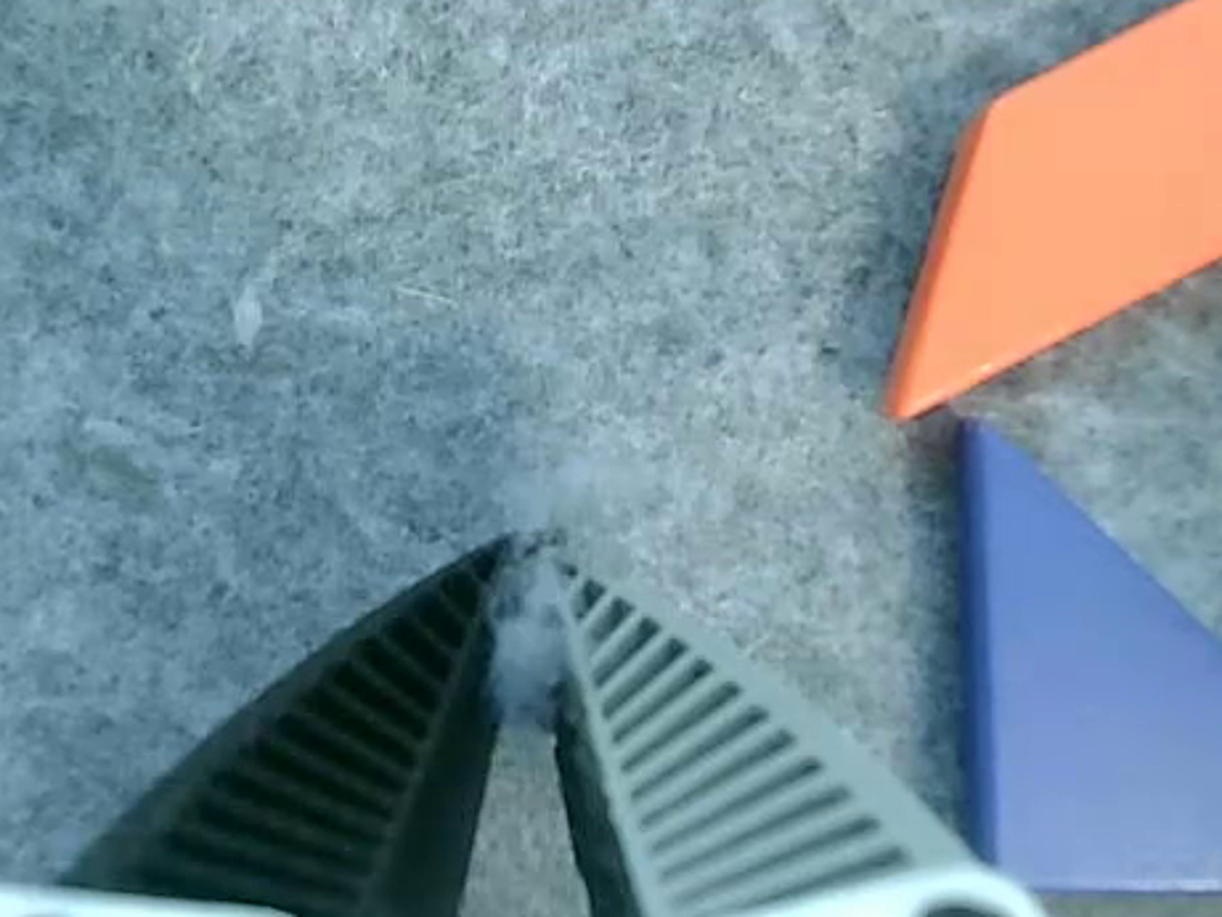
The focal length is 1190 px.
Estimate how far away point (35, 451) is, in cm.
13.7
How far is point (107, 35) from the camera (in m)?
0.14
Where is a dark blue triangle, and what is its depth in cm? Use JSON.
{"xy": [1125, 730], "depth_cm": 11.7}
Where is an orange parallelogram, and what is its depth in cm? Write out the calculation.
Position in the image: (1151, 149)
Edge pixels: (1090, 50), (1203, 266)
Span in the image = √((1203 - 1090)² + (266 - 50)²) = 244 px
True span ≈ 2.4 cm
Distance from the camera = focal length · true span / span in the image = 1190 · 2.4 / 244 = 11.7 cm
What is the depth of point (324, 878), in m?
0.09
